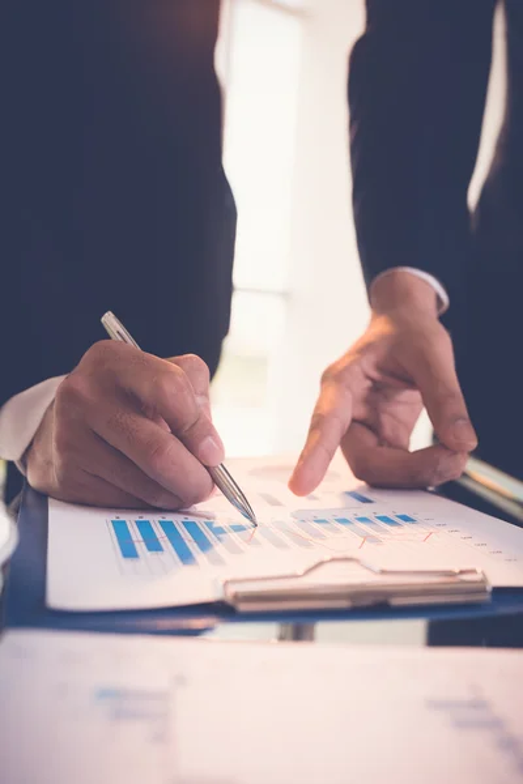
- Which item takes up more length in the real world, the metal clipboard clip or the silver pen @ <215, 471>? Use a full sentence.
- Of the two objects, the metal clipboard clip and the silver pen @ <215, 471>, the larger is the silver pen.
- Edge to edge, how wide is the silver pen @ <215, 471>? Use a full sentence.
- To fit around the silver pen @ <215, 471>, the fingers should spread 0.9 centimetres.
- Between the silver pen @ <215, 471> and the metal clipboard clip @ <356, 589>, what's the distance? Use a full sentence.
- distance from the silver pen @ <215, 471> to the metal clipboard clip @ <356, 589> is roughly 13.1 centimetres
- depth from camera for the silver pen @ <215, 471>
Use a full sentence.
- The camera is separated from the silver pen @ <215, 471> by 42.4 centimetres.
